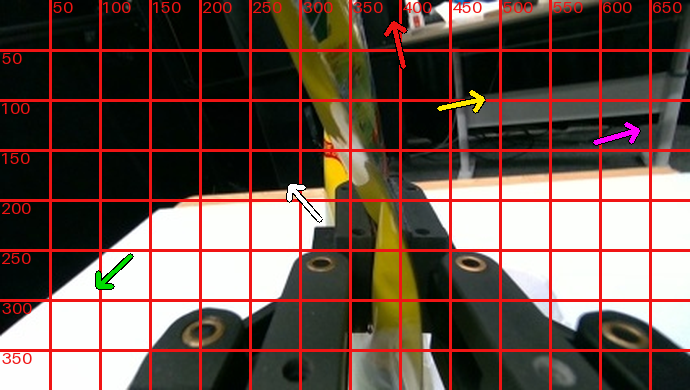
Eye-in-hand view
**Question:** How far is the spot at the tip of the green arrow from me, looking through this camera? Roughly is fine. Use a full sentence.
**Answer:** The range from the camera to the spot at the tip of the green arrow is 0.5 m.

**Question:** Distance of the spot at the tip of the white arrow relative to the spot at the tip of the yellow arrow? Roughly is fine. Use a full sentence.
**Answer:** The Euclidean distance from the spot at the tip of the yellow arrow to the spot at the tip of the white arrow measures 1.0 m.

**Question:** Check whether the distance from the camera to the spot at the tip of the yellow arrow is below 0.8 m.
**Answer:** no

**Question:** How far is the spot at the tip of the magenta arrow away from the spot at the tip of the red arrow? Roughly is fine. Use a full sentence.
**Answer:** In the real scene, the spot at the tip of the magenta arrow and the spot at the tip of the red arrow are separated by 1.3 m, point to point.

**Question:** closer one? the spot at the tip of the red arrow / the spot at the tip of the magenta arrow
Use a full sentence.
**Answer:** From the camera's viewpoint, the closer of the spot at the tip of the red arrow and the spot at the tip of the magenta arrow is the spot at the tip of the red arrow.

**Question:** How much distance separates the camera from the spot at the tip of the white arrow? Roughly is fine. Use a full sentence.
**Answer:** The range from the camera to the spot at the tip of the white arrow is 1.8 m.

